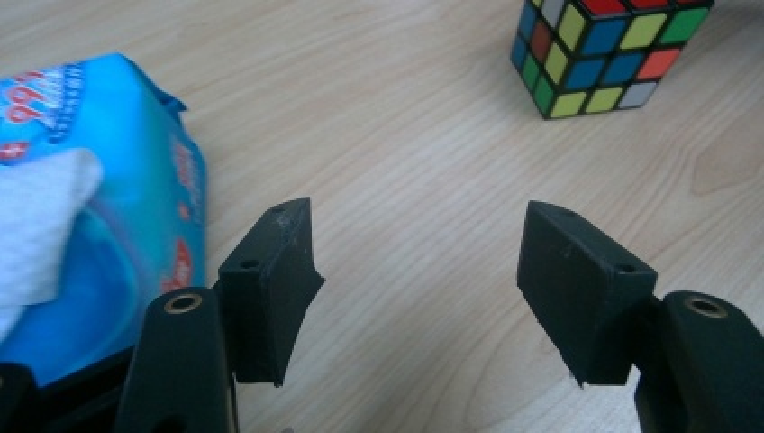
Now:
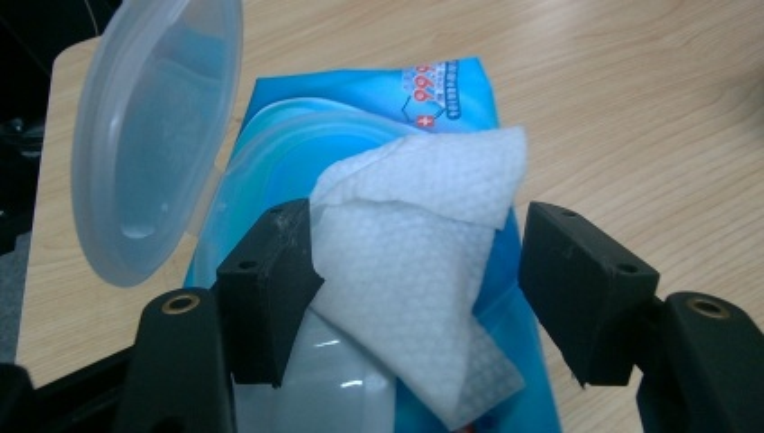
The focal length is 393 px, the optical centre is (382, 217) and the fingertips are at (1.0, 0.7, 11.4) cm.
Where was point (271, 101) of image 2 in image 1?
out of view
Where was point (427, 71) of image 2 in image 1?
[33, 79]
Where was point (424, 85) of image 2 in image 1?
[26, 99]
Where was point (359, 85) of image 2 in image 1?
out of view
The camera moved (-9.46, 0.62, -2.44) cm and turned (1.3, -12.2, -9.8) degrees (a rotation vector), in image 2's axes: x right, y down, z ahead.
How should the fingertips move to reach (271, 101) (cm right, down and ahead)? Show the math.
Match in image 1: out of view, so can't triangulate
Estimated depth ≈ 17.0 cm
Right of the camera = (x - centre x) · depth / focal length = (271 - 382) · 17.0 / 393 = -4.8 cm
Down from the camera = (y - centre y) · depth / focal length = (101 - 217) · 17.0 / 393 = -5.0 cm
From the fingertips = (right, down, depth) - fingertips = (-4.8, -5.0, 17.0) - (1.0, 0.7, 11.4) = (-5.8, -5.7, 5.6) cm
Between the fingers? no
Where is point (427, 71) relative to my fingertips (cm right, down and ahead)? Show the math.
Match in image 1: (33, 79)
Lens distortion: small
Without the rotation = (33, 79) rotated by (-1.3, 12.2, 9.8) degrees = (184, 64)
Shift in x = 184 - 427 = -243 px
Pixels from centre = 184 - 382 = -198 px
Depth = (focal length · move right - pixels from centre · move ahead) / shift = (393 · (-9.46) - (-198) · (-2.44)) / (-243) = (-3717.78 - 483.12) / (-243) = -4200.9 / (-243) = 17.3 cm
Right of the camera = (x - centre x) · depth / focal length = (427 - 382) · 17.3 / 393 = 2.0 cm
Down from the camera = (y - centre y) · depth / focal length = (71 - 217) · 17.3 / 393 = -6.4 cm
From the fingertips = (right, down, depth) - fingertips = (2.0, -6.4, 17.3) - (1.0, 0.7, 11.4) = (1.0, -7.1, 5.9) cm
Between the fingers? no
